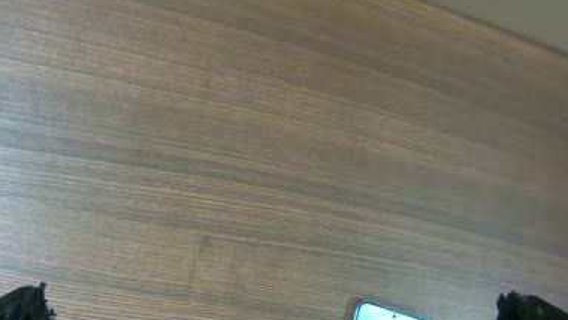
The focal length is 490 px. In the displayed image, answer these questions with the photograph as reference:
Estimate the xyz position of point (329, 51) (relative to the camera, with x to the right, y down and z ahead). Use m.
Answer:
(0.044, -0.105, 0.465)

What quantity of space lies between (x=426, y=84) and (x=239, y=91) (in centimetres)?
19.7

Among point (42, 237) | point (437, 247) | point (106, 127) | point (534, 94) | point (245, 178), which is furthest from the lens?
point (534, 94)

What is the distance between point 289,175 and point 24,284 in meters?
0.220

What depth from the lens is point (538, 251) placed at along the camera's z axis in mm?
495

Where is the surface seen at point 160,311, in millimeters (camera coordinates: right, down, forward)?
(-94, 115, 373)

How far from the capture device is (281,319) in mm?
400

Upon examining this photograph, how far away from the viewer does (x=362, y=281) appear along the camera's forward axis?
1.405ft

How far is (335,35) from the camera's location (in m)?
0.471

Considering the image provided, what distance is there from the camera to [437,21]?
1.687 feet

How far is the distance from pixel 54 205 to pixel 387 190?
0.933 ft

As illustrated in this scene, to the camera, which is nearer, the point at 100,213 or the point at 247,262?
the point at 100,213

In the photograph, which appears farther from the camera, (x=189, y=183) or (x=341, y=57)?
(x=341, y=57)

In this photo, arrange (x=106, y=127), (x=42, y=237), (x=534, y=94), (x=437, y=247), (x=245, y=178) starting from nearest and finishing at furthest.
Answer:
(x=42, y=237)
(x=106, y=127)
(x=245, y=178)
(x=437, y=247)
(x=534, y=94)

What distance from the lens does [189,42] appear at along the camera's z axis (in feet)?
1.390

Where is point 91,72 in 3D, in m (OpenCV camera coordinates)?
(-0.156, -0.071, 0.392)

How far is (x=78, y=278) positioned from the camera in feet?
1.181

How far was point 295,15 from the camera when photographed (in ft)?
1.515

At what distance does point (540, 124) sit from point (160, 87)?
0.407 metres

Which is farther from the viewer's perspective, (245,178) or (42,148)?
(245,178)

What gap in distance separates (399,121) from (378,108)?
0.025 meters

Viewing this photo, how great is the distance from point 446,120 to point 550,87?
156 mm

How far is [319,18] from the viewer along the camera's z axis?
0.469 m
